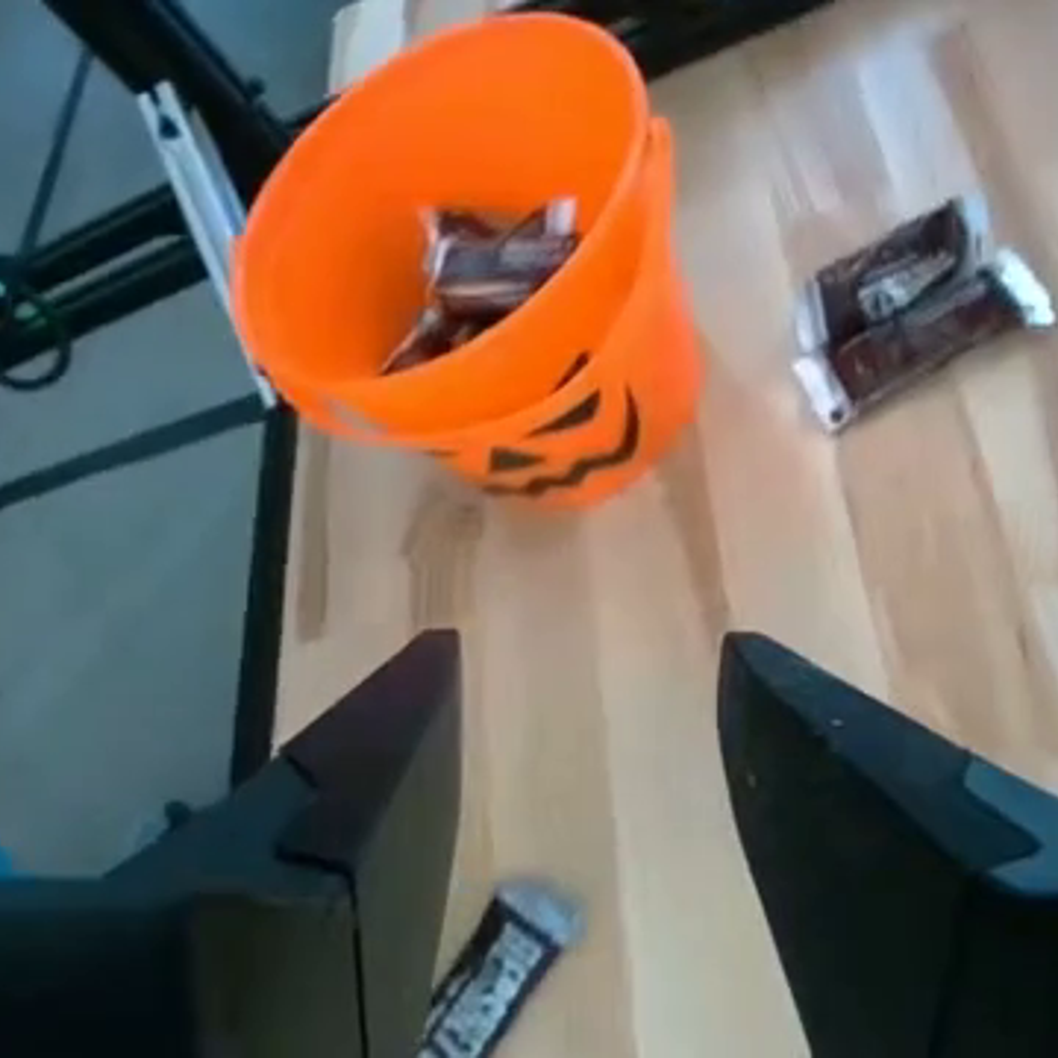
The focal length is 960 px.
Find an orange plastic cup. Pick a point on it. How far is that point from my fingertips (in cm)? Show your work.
Where the fingertips would meet: at (617, 685), depth ≈ 10.9 cm
Orange plastic cup: at (492, 121), depth ≈ 34.3 cm
Ahead = object depth - fingertip depth = 34.3 - 10.9 = 23.4 cm
Right of the fingertips ≈ -2.2 cm
Down from the fingertips ≈ -16.2 cm
Distance = √(ahead² + right² + down²) = √(23.4² + (-2.2)² + (-16.2)²) = 28.5 cm
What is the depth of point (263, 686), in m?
0.393
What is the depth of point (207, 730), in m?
1.539
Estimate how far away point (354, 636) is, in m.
0.383
